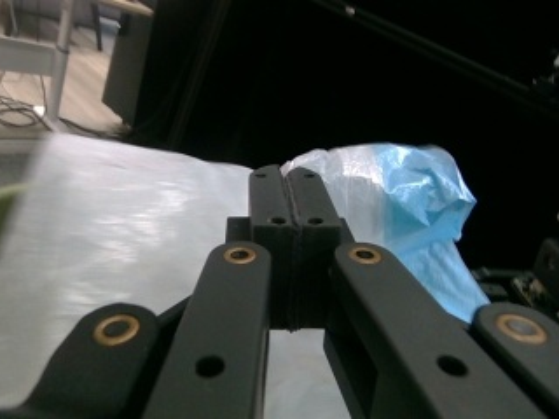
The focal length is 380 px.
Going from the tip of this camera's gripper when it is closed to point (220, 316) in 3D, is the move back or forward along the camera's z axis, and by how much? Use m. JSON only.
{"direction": "back", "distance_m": 0.047}

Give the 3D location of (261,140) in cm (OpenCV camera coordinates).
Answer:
(-7.5, -27.8, 152.6)

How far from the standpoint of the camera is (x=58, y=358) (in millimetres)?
51

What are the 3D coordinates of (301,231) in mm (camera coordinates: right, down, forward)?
(5, 5, 87)

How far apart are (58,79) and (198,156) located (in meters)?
0.784

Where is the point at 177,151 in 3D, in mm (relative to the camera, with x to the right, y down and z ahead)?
(-454, -260, 1659)

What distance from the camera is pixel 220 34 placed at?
1407 millimetres

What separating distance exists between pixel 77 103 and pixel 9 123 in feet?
1.730

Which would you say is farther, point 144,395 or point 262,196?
point 262,196

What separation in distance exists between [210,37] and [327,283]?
4.973 ft

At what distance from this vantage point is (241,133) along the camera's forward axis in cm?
157.6

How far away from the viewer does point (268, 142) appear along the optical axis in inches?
59.10

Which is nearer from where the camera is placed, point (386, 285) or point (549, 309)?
point (386, 285)

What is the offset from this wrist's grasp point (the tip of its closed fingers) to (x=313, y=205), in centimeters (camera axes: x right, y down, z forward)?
(1.0, 0.4, -1.2)

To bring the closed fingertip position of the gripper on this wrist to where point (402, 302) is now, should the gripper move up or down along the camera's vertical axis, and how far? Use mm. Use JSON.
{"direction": "down", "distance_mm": 20}

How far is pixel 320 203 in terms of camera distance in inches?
3.81

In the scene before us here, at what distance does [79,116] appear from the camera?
6.703 ft

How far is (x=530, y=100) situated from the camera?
938 mm

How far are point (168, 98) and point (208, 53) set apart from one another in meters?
0.338

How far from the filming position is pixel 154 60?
159.7cm

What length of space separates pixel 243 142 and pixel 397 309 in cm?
155.7

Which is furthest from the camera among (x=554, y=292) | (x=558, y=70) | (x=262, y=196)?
(x=558, y=70)

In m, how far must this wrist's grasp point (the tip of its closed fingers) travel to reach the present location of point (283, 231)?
0.023

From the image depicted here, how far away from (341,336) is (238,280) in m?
0.025

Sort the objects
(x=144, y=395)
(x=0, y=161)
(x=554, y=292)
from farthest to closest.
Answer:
(x=0, y=161) > (x=554, y=292) > (x=144, y=395)

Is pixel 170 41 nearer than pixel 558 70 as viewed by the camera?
No

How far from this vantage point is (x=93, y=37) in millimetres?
3243
